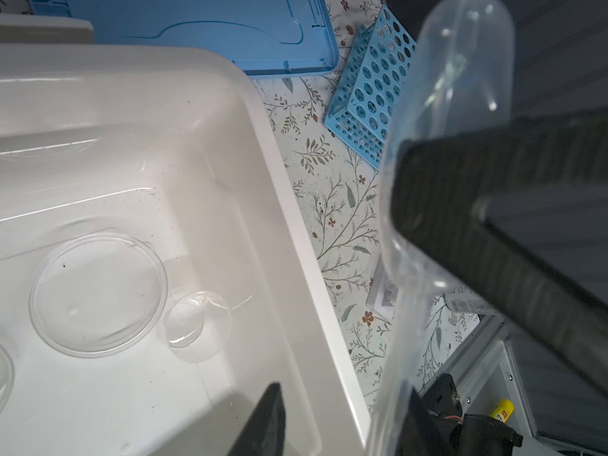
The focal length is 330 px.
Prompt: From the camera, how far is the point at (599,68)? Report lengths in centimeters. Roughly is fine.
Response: 41 centimeters

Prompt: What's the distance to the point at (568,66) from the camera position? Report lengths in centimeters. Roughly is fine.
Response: 44 centimeters

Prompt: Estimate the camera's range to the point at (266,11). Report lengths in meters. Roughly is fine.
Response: 0.42 meters

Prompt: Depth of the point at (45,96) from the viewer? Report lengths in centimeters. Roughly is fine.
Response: 15 centimeters

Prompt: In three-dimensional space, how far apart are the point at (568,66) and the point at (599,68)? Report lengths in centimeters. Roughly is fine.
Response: 4 centimeters

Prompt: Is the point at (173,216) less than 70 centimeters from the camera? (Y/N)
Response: Y

